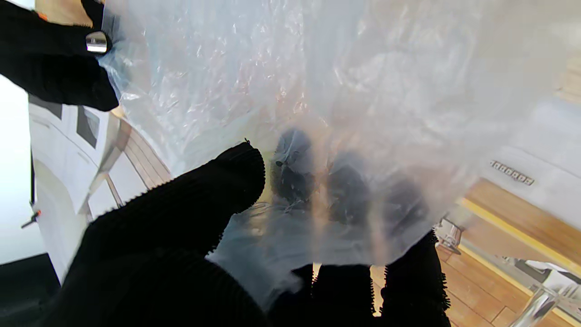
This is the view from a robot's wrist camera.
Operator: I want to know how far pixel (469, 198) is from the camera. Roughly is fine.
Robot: ~13 inches.
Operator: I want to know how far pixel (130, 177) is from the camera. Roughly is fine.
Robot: ~28 inches.
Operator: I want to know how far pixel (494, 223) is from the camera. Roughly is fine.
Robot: ~12 inches.
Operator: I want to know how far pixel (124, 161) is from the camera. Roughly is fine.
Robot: ~29 inches.
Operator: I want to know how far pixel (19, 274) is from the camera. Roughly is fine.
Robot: ~69 inches.
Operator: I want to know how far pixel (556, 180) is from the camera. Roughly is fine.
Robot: ~11 inches.
